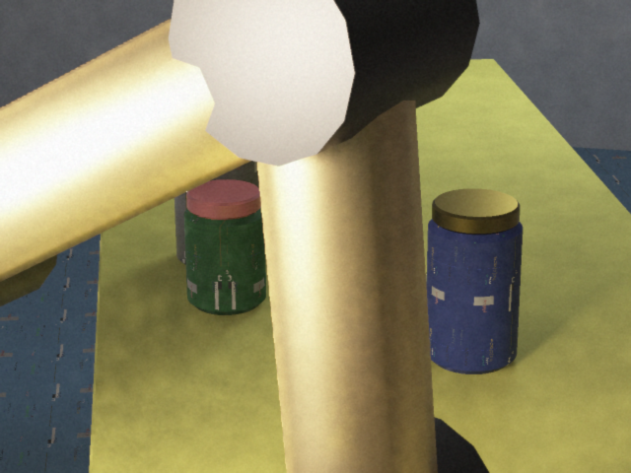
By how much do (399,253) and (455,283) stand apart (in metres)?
0.457

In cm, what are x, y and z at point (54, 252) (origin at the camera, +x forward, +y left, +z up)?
(77.8, 13.4, -0.8)

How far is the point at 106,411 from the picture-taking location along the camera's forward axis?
1156mm

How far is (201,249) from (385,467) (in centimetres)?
56.7

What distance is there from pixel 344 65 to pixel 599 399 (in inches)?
23.18

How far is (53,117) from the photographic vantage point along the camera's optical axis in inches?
28.87

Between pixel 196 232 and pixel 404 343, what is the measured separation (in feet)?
1.877

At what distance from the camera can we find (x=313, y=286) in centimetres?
72.8

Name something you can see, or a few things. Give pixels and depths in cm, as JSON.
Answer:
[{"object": "jar", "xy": [473, 280], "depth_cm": 117.6}]

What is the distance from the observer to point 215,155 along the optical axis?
0.725 metres

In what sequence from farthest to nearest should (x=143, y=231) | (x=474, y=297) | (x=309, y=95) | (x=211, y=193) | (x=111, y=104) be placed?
(x=143, y=231), (x=211, y=193), (x=474, y=297), (x=111, y=104), (x=309, y=95)

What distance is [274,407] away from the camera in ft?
3.808

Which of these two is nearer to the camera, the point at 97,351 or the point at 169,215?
the point at 97,351

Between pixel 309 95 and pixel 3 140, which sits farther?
pixel 3 140

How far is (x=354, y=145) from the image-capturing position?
703 millimetres

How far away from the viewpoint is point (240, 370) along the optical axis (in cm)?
122.1

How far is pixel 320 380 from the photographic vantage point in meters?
0.743

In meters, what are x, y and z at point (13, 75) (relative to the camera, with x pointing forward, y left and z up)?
(4.181, 0.832, 0.444)
